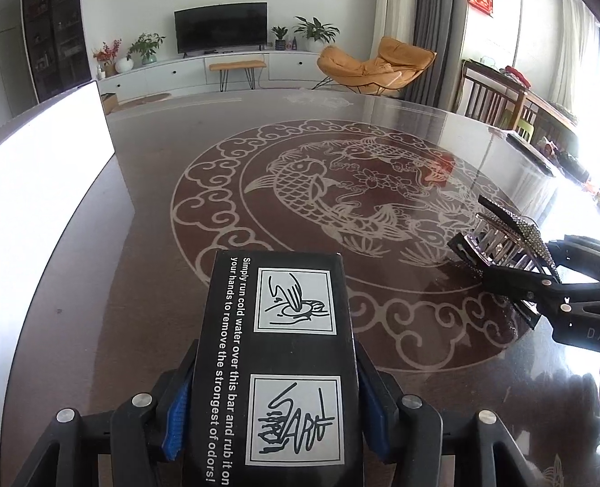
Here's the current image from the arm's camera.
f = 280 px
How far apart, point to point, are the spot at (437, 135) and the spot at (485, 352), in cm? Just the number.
36.5
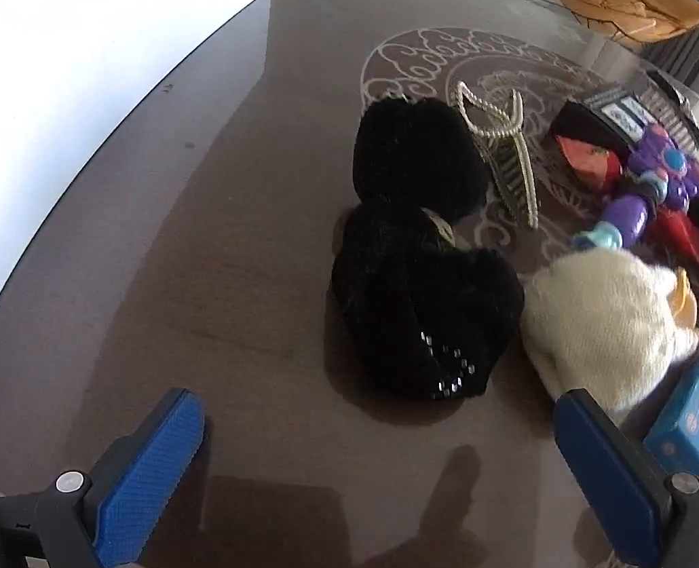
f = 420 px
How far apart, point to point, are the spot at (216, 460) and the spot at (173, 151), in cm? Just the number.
14.3
